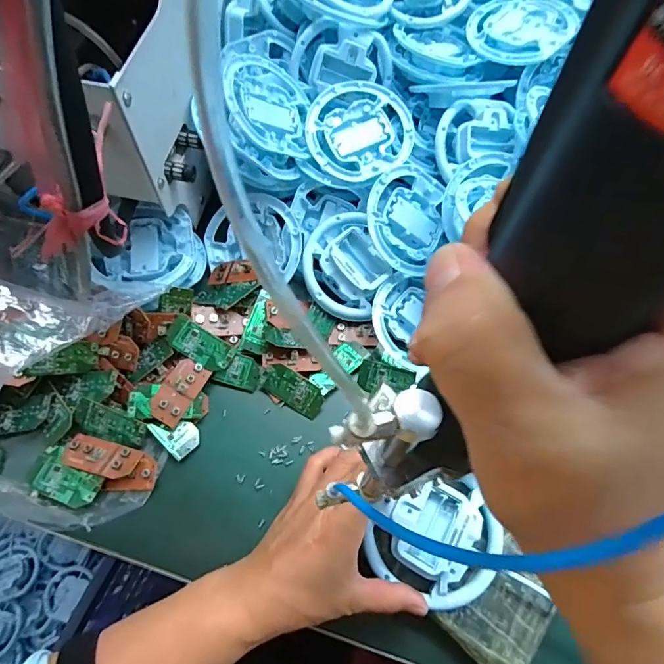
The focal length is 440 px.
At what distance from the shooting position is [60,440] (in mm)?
374

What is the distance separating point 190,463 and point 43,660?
5.99 inches

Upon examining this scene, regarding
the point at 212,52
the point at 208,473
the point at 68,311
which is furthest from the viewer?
the point at 212,52

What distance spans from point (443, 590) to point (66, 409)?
0.335 m

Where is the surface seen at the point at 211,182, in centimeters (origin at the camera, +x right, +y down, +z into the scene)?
(-13.0, -16.1, 47.8)

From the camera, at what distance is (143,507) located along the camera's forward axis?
1.165 ft

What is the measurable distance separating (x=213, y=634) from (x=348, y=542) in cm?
9.6

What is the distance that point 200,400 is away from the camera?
0.396 meters

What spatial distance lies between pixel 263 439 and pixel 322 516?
0.372 feet

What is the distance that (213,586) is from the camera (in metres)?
0.293

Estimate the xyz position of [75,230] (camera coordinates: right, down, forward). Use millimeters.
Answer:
(-140, -55, 242)

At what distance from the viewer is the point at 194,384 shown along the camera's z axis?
39.3 cm

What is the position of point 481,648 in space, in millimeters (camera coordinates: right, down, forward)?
(106, 223, 314)

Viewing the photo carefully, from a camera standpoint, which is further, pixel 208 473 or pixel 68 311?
pixel 208 473

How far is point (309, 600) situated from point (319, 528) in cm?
4.3

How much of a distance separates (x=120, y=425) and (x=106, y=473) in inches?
1.55

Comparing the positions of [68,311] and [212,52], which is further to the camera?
[212,52]

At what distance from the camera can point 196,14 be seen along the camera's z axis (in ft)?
1.274

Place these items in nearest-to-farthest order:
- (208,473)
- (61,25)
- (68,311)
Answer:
(61,25), (68,311), (208,473)

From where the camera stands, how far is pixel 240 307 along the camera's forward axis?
42.3 cm

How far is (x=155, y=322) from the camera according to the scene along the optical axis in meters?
0.397

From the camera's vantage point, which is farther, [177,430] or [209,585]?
[177,430]

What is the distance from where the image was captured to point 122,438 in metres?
0.377
